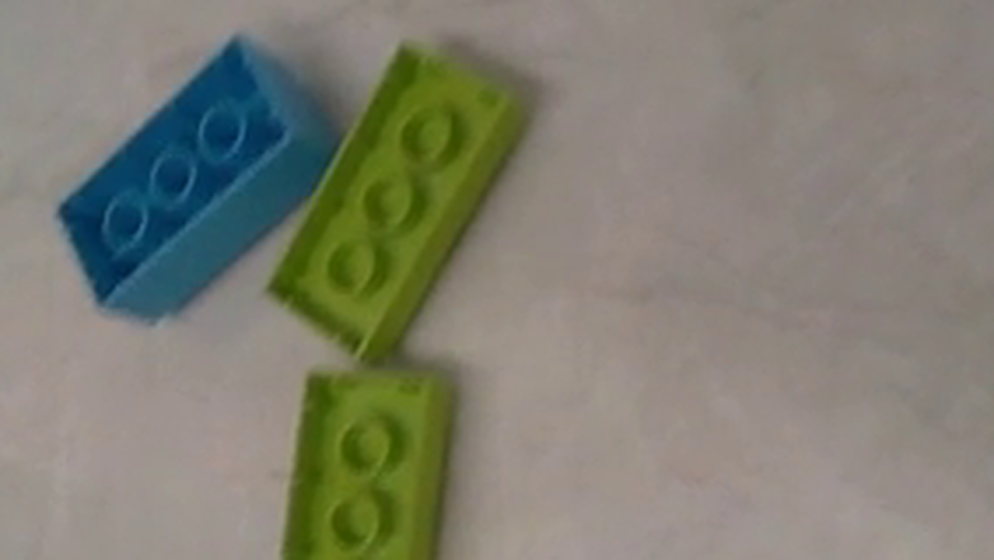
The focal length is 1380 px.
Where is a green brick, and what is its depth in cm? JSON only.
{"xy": [414, 169], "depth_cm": 29.4}
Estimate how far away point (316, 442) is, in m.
0.30
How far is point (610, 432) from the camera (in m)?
0.28
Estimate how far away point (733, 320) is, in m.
0.27
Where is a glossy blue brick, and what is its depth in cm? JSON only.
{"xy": [236, 152], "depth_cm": 30.3}
